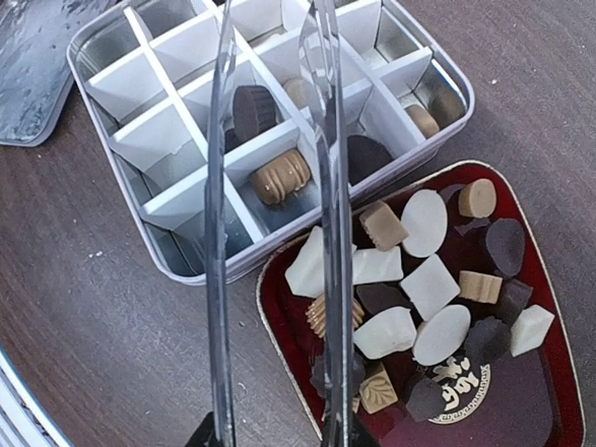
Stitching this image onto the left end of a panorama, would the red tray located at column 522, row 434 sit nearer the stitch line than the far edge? Yes
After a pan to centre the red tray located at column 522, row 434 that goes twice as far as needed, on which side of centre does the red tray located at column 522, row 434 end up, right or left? Left
